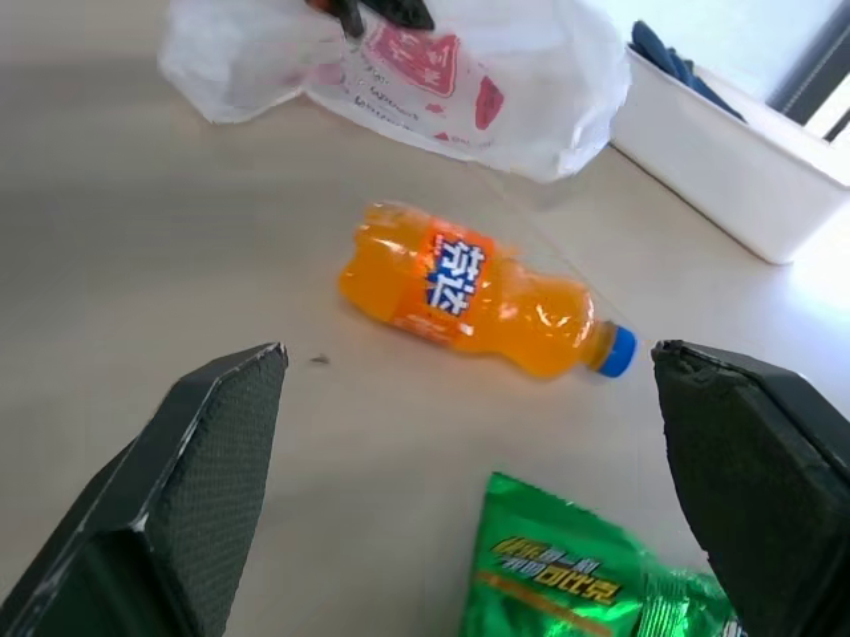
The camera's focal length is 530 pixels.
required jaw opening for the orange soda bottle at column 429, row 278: 5 cm
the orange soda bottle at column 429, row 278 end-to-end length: 15 cm
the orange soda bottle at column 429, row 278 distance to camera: 25 cm
